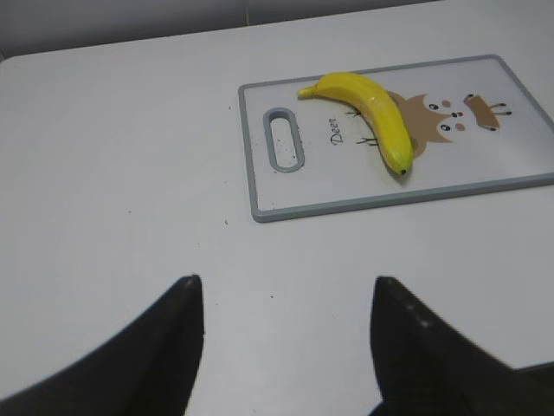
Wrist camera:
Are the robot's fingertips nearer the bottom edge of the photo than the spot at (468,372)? No.
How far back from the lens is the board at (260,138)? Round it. 52 cm.
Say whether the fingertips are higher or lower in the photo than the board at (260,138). Lower.
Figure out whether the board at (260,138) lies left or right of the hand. Left.
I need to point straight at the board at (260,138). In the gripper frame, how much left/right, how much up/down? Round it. 3 cm to the left, 5 cm down.
